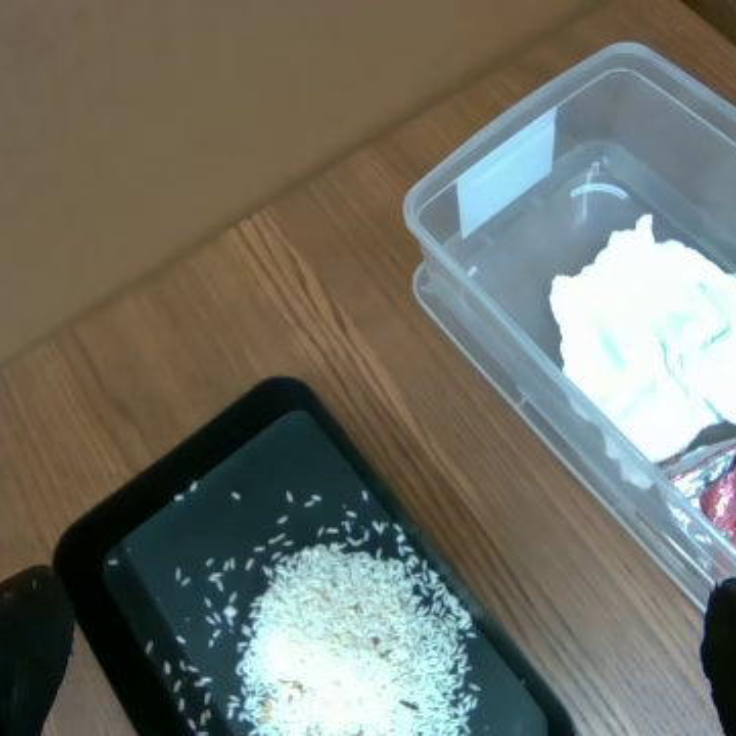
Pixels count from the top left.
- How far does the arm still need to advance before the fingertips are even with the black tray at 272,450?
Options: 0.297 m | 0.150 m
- 0.297 m
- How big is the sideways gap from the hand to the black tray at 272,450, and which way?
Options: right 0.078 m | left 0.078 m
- left 0.078 m
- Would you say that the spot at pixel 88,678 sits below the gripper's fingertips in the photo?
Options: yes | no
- yes
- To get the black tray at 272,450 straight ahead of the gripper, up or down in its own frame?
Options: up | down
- down
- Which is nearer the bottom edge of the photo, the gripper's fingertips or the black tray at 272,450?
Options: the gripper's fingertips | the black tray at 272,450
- the gripper's fingertips
